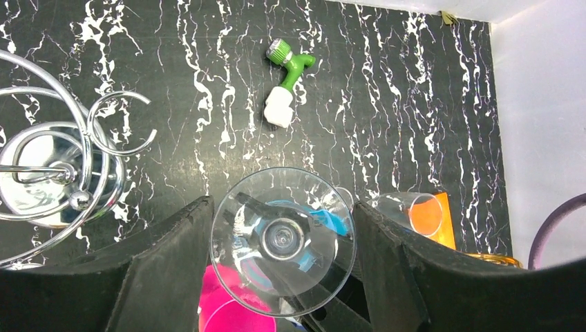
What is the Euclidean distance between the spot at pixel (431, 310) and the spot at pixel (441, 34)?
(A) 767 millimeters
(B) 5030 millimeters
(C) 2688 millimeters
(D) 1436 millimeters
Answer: A
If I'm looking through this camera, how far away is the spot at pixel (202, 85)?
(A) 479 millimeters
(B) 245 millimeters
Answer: A
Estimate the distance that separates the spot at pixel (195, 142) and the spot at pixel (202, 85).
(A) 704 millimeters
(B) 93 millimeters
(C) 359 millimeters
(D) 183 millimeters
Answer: B
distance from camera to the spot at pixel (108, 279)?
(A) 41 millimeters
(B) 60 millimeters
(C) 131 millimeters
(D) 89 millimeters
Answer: B
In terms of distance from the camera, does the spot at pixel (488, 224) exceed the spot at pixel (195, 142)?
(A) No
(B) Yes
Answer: B
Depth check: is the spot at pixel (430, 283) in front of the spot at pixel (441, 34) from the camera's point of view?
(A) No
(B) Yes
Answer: B
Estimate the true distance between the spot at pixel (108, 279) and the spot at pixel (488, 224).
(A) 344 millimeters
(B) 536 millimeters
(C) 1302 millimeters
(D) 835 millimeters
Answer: D
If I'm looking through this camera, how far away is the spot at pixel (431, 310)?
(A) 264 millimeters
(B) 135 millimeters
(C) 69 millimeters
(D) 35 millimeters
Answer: C
